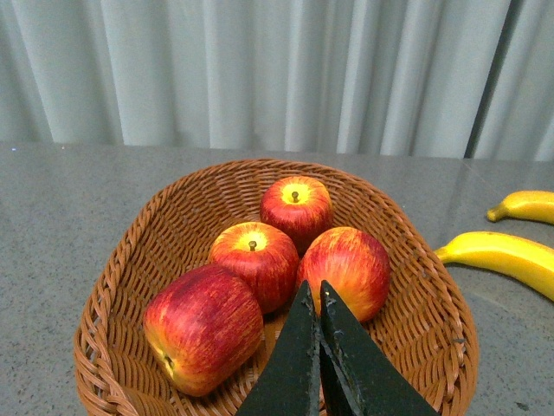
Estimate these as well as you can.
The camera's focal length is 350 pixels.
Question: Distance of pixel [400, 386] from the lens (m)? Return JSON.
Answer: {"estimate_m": 0.062}

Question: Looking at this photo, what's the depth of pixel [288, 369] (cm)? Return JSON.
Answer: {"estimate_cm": 6.5}

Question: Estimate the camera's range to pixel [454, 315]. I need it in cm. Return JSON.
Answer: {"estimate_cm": 20.5}

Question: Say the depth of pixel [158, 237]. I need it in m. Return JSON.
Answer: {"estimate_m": 0.304}

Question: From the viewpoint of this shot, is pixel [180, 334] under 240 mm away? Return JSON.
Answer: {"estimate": true}

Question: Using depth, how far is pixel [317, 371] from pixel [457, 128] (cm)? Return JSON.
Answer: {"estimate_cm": 65.5}

